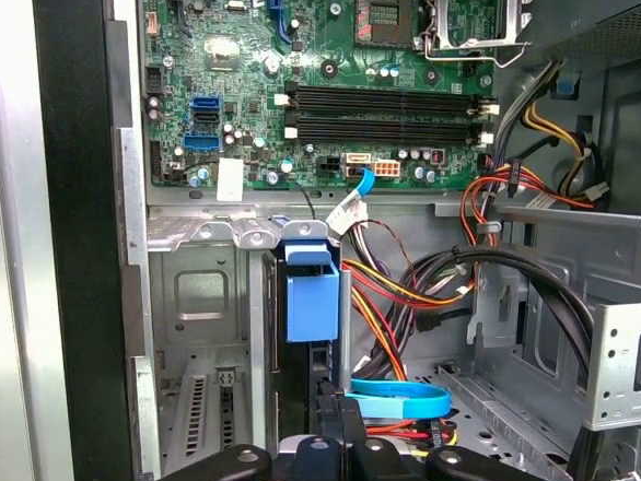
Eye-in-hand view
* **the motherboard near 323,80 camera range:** 29.7 cm
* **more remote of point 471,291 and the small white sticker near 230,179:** Point 471,291
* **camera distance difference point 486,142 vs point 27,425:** 17.5 cm
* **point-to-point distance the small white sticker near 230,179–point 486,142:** 18.7 cm
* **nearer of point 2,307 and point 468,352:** Point 2,307
